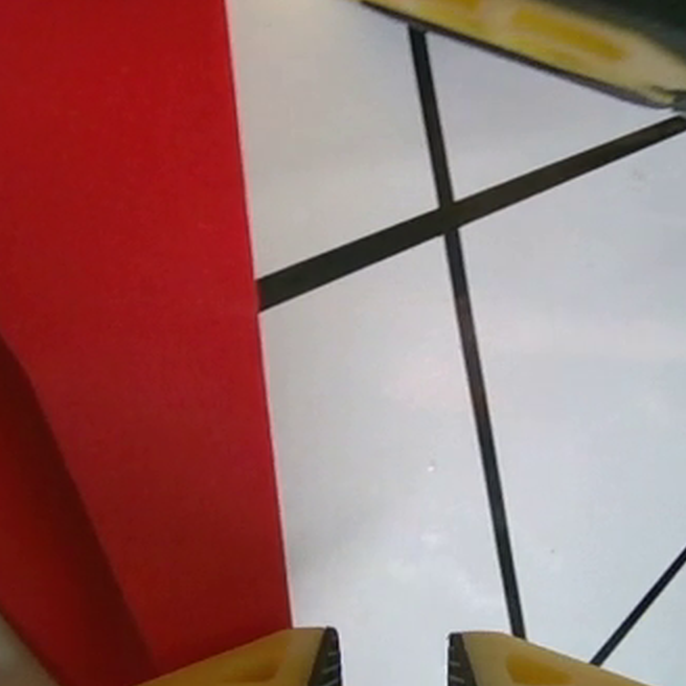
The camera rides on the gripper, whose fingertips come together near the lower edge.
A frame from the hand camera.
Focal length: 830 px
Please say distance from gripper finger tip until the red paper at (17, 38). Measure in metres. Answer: The red paper at (17, 38) is 0.076 m away.
